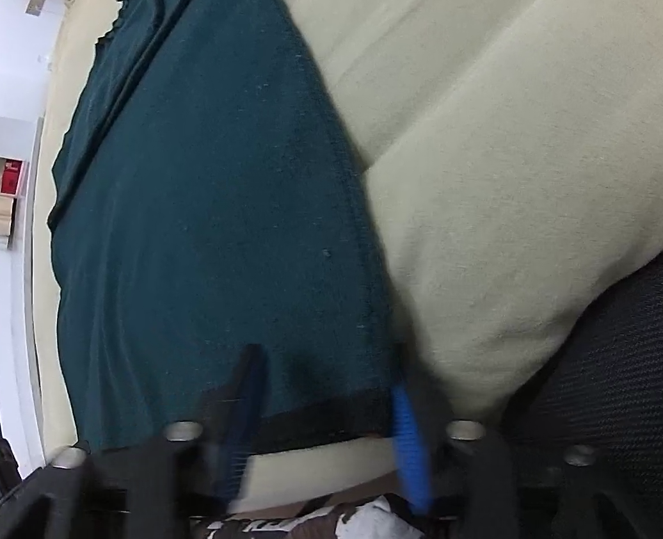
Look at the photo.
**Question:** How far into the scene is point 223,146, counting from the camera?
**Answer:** 205 millimetres.

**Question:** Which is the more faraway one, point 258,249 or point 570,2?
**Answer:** Point 258,249.

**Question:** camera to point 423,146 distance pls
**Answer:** 134 millimetres.

